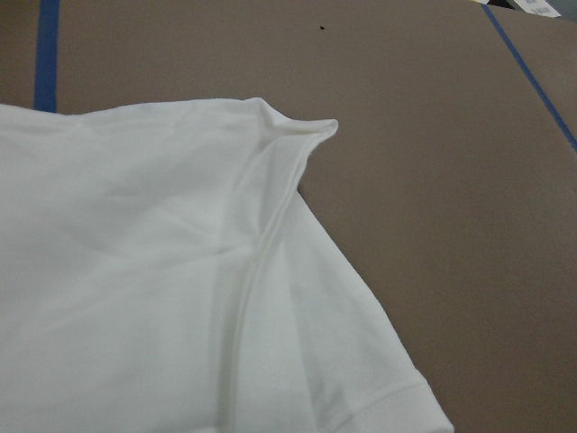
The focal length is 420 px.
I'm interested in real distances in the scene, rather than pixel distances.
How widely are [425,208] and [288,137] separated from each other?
9.7 cm

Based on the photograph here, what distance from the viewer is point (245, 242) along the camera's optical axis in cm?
20.8

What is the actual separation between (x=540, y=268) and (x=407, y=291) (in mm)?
108

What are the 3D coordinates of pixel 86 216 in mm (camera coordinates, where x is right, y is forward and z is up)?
(-91, 187, -1)

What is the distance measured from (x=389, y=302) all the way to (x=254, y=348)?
77 mm

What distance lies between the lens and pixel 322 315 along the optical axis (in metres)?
0.201

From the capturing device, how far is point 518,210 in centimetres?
29.1

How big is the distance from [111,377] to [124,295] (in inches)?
1.30

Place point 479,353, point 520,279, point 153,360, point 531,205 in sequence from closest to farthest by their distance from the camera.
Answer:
point 153,360 < point 479,353 < point 520,279 < point 531,205

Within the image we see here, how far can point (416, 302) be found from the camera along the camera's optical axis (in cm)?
22.4

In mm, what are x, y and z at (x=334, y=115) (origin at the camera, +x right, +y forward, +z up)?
(30, 279, 66)

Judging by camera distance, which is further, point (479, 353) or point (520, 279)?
point (520, 279)

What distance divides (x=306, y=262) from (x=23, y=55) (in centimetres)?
18.7

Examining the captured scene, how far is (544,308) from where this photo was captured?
25.2 cm

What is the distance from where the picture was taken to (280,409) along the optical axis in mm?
172

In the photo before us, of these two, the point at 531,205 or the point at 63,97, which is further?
the point at 531,205

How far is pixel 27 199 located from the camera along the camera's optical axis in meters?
0.183

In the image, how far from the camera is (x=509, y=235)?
27.4 cm

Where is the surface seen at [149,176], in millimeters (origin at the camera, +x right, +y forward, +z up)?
(-69, 206, 19)

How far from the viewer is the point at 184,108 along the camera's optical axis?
0.763 feet

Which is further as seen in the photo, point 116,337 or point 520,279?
point 520,279

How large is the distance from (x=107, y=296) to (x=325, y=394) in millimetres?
102

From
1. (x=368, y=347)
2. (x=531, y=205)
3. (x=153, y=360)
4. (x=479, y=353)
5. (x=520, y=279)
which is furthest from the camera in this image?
(x=531, y=205)
